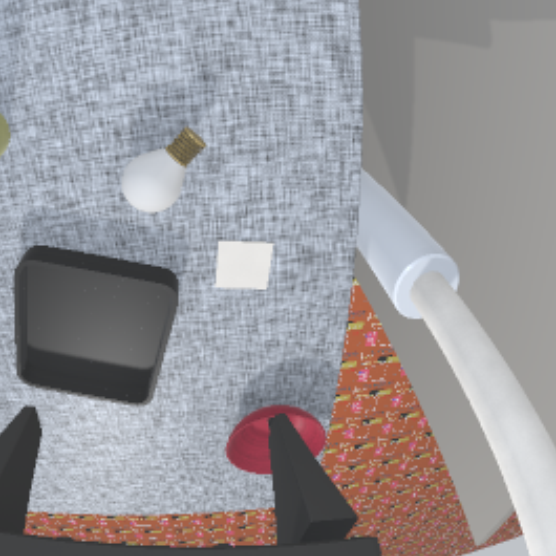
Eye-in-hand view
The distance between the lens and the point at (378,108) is 1.08m.
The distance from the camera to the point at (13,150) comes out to 0.35m.
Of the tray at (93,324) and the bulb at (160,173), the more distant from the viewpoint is the tray.
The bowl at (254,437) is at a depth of 0.62m.
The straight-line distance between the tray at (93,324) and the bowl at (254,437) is 0.30m.
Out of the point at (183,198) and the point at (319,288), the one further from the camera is the point at (319,288).
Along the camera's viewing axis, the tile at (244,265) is 0.46m out.
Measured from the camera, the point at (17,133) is 0.34m away.
